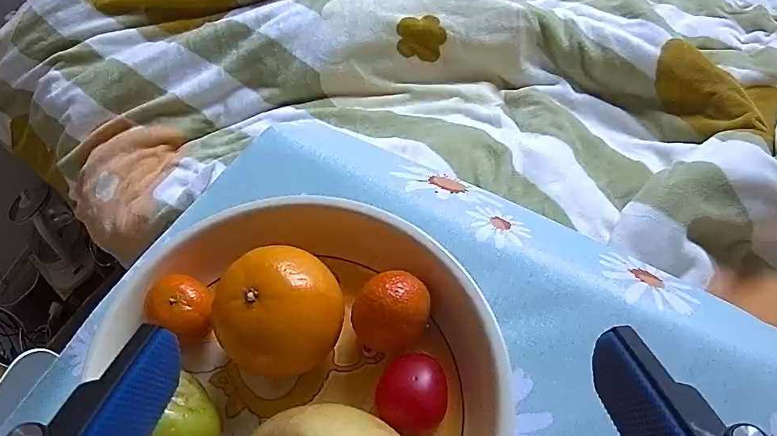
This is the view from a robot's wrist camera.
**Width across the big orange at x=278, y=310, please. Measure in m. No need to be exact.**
0.06 meters

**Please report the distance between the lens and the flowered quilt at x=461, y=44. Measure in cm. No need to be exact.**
59 centimeters

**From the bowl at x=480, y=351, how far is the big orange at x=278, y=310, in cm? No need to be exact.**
8 centimeters

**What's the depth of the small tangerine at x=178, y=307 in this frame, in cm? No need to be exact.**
22 centimeters

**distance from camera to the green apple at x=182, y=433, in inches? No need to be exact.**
7 inches

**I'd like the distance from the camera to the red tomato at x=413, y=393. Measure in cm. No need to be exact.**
18 centimeters

